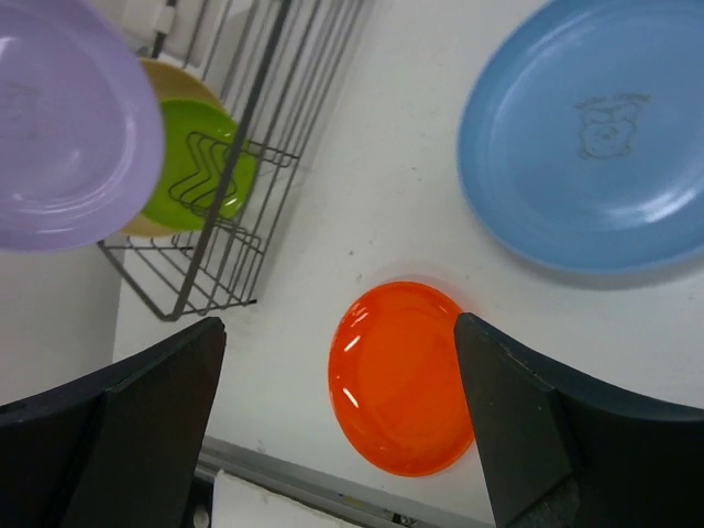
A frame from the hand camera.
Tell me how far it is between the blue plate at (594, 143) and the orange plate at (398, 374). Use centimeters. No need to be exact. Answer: 22
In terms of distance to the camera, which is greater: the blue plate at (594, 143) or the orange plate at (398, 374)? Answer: orange plate
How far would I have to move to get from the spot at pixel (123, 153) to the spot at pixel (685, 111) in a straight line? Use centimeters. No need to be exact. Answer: 37
